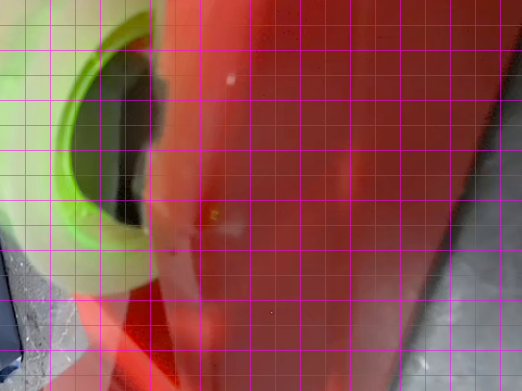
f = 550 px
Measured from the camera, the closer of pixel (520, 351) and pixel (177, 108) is pixel (177, 108).
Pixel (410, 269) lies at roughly 11 cm from the camera.
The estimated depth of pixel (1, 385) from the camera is 32 cm.
